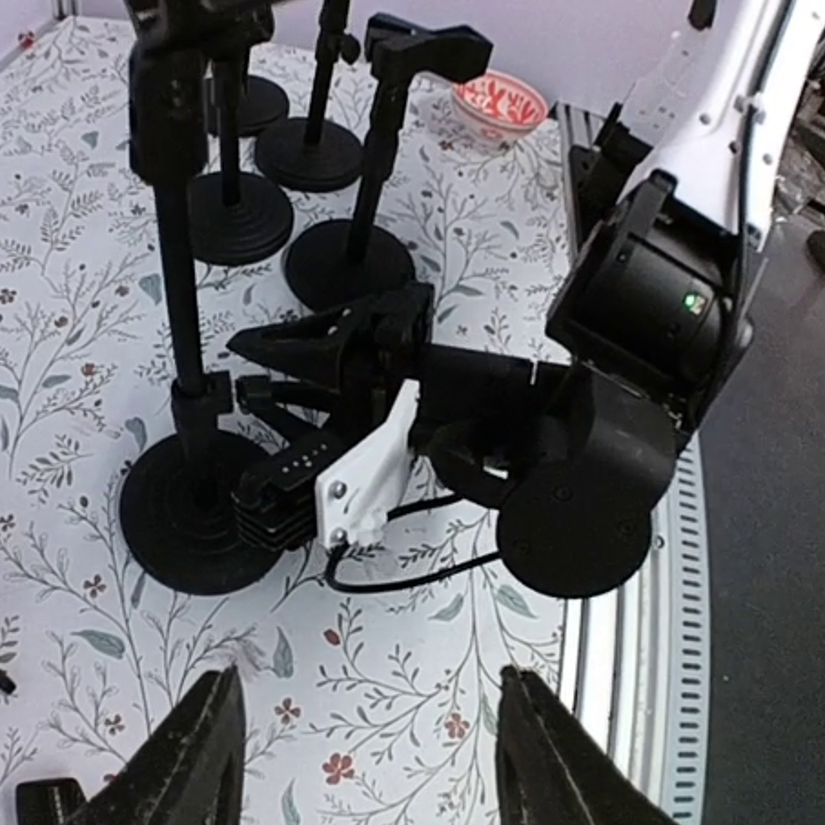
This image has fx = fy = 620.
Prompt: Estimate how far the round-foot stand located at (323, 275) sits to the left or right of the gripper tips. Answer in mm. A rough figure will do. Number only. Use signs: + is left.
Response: 38

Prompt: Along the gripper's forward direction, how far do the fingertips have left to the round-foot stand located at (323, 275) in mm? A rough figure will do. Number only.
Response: 427

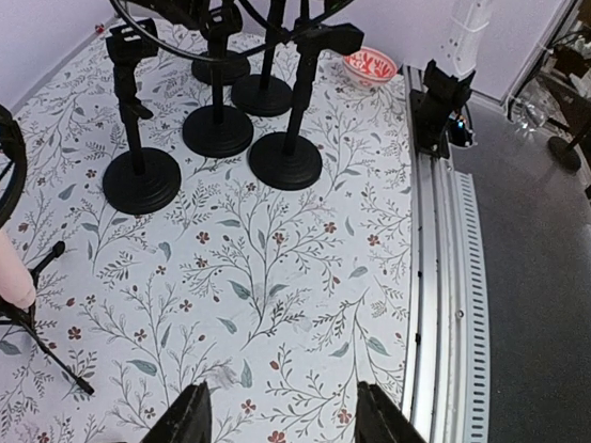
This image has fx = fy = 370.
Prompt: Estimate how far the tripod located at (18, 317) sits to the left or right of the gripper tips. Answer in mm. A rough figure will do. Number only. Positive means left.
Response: 266

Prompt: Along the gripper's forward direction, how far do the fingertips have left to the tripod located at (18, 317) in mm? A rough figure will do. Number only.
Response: 157

